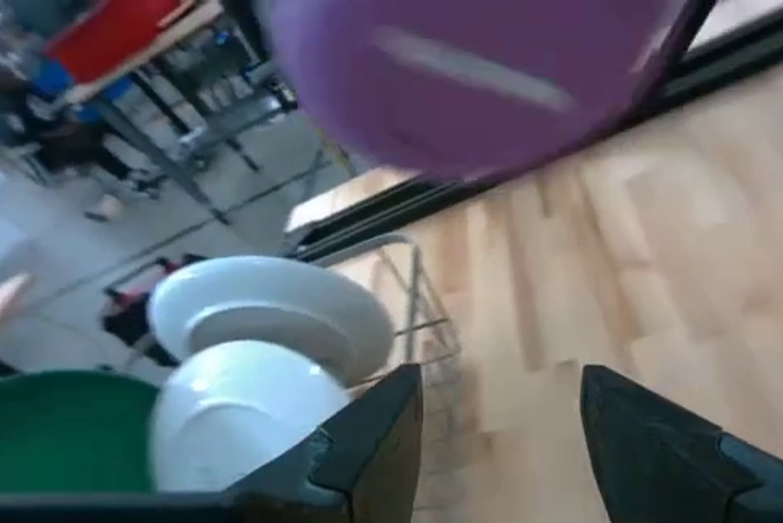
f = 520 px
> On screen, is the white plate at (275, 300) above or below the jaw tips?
above
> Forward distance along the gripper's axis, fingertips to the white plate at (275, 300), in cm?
26.4 cm
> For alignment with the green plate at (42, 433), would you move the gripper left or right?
left
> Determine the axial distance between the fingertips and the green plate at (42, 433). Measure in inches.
9.1 in
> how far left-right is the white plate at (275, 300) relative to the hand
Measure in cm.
14.5 cm to the left
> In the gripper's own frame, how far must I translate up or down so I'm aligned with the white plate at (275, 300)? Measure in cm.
8.0 cm down
